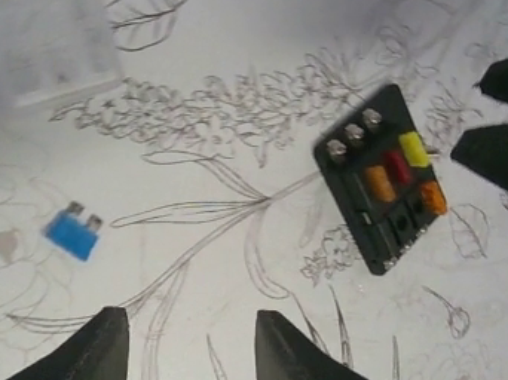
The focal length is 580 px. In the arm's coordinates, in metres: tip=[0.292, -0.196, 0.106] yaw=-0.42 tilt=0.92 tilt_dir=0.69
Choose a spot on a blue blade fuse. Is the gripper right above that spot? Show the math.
Blue blade fuse: at (66, 232)
Spot straight below the gripper: (56, 276)
Error right in the picture ≈ 0.004 m
Error up in the picture ≈ 0.018 m
Picture right, in the arm's axes = (cos(yaw), sin(yaw)) = (cos(-0.42), sin(-0.42)) = (0.913, -0.408)
Picture up, in the arm's axes = (-sin(yaw), cos(yaw)) = (0.408, 0.913)
Move = error right * picture right + error up * picture up = 0.004 * (0.913, -0.408) + 0.018 * (0.408, 0.913) = (0.011, 0.015) m
New position = tip + move = (0.292, -0.196) + (0.011, 0.015) = (0.303, -0.181) m
Length of the move = sqrt(0.011^2 + 0.015^2) = 0.019 m
Lined up (within 0.02 m)? 0.019 < 0.02, so yes
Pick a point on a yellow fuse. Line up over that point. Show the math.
Yellow fuse: at (412, 144)
Spot straight below the gripper: (56, 276)
Error right in the picture ≈ 0.178 m
Error up in the picture ≈ 0.060 m
Picture right, in the arm's axes = (cos(yaw), sin(yaw)) = (cos(-0.42), sin(-0.42)) = (0.913, -0.408)
Picture up, in the arm's axes = (-sin(yaw), cos(yaw)) = (0.408, 0.913)
Move = error right * picture right + error up * picture up = 0.178 * (0.913, -0.408) + 0.060 * (0.408, 0.913) = (0.187, -0.018) m
New position = tip + move = (0.292, -0.196) + (0.187, -0.018) = (0.479, -0.214) m
Length of the move = sqrt(0.187^2 + (-0.018)^2) = 0.188 m
Lined up before moving (within 0.02 m)? 0.188 >= 0.02, so no
